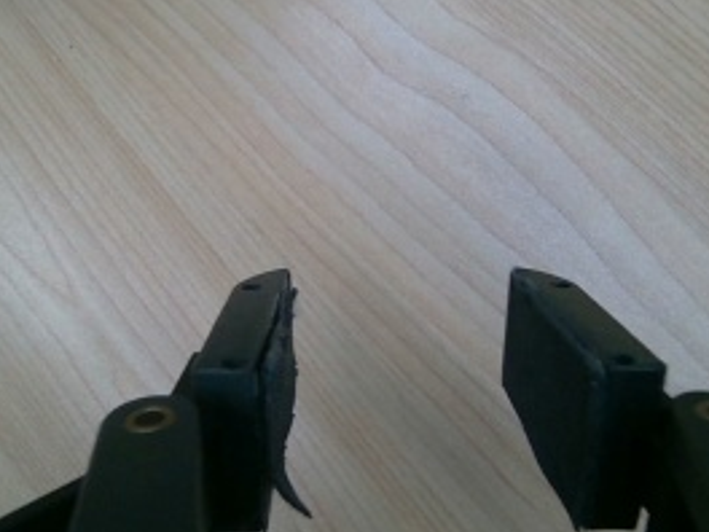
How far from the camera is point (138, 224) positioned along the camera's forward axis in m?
0.161

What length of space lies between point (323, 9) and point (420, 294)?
89mm

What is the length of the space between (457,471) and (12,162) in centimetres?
14.9

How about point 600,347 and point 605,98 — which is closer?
point 600,347

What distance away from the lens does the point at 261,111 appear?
0.166 meters

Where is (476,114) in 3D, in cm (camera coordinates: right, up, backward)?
(3.5, 4.3, -16.6)

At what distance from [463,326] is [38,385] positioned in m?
0.114

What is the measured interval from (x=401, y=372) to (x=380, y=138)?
0.213ft

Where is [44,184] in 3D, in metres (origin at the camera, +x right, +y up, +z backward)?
(-0.087, 0.023, -0.163)

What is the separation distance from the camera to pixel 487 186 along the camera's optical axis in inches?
6.38

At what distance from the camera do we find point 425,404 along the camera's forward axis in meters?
0.151

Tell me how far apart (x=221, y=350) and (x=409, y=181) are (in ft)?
0.322

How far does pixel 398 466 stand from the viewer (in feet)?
0.487

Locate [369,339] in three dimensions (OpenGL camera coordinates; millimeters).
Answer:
(4, -20, -154)

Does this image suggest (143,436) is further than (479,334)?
No

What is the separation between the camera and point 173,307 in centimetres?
15.6

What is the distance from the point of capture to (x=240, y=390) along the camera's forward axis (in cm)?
7.2

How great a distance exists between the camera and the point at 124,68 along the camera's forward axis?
0.555ft

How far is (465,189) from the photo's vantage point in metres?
0.162

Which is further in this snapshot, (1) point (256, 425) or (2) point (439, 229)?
(2) point (439, 229)

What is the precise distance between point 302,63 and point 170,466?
0.135 metres
